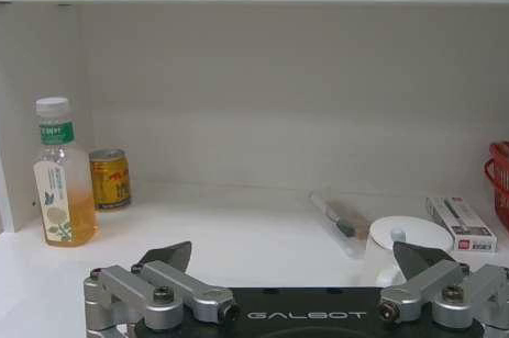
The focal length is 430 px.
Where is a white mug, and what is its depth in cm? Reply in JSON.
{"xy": [380, 271], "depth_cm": 42.6}
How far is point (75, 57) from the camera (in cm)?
76.2
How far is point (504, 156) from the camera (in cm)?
63.7
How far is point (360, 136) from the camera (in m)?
0.76
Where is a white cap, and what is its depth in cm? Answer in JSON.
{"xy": [51, 106], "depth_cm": 55.7}
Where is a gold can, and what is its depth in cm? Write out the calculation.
Pixel: (109, 161)
Endpoints: (107, 150), (114, 209)
Span in the image = sqrt((114 - 107)^2 + (209 - 150)^2) = 59 px
True span ≈ 9.7 cm
Distance from the camera = focal length * true span / span in the image = 430 * 9.7 / 59 = 70.7 cm
